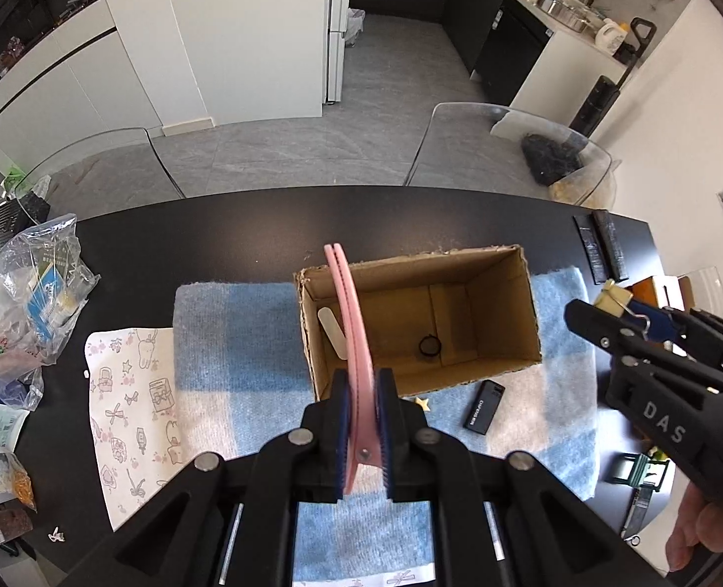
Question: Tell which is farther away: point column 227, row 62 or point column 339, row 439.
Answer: point column 227, row 62

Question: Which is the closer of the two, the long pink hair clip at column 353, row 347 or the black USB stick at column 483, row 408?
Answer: the long pink hair clip

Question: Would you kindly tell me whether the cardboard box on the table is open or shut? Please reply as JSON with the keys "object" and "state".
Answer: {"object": "cardboard box", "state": "open"}

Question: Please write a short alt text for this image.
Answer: A gripper holding a pink item over a cardboard box on a dark table.

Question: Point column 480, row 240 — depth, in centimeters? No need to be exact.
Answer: 43 centimeters

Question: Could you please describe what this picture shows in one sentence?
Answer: A black gripper holds a long pink object above an open cardboard box, which sits on a blue and beige checked cloth on a dark table, with a tiled floor and white cabinets in the background.

